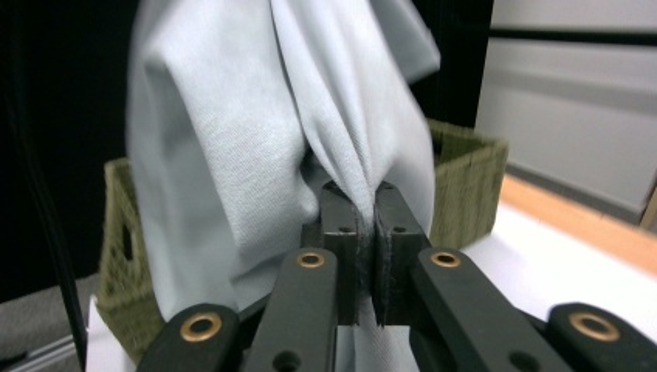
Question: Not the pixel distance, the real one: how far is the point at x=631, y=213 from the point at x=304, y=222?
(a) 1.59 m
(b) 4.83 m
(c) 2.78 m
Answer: (a) 1.59 m

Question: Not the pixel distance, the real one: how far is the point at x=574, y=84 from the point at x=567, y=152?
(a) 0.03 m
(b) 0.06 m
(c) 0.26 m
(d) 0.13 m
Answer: (c) 0.26 m

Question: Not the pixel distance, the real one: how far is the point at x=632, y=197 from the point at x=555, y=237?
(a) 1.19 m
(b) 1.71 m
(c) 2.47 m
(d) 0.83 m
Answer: (a) 1.19 m

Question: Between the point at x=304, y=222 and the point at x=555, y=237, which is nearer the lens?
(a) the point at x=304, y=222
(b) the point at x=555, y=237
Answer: (a) the point at x=304, y=222

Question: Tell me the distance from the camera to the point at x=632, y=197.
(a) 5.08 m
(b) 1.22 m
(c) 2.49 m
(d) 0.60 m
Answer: (b) 1.22 m

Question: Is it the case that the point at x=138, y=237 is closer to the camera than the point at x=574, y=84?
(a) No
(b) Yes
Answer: (b) Yes

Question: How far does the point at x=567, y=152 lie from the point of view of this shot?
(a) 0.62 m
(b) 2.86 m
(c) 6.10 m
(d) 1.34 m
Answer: (d) 1.34 m

